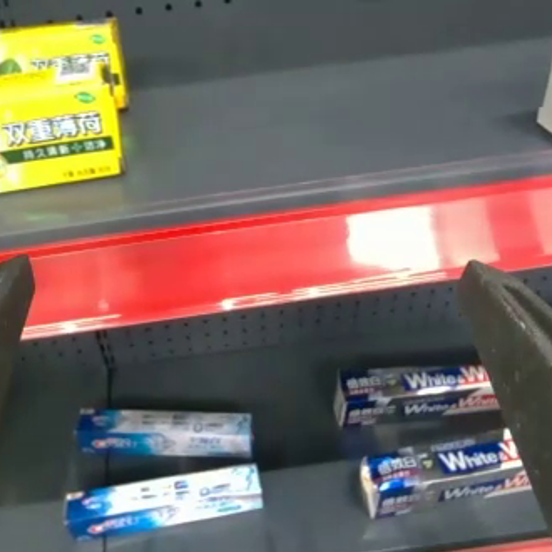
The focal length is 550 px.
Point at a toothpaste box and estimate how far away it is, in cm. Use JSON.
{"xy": [141, 507], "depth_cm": 58.7}
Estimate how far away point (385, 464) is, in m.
0.553
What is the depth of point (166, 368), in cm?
74.8
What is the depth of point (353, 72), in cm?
34.4
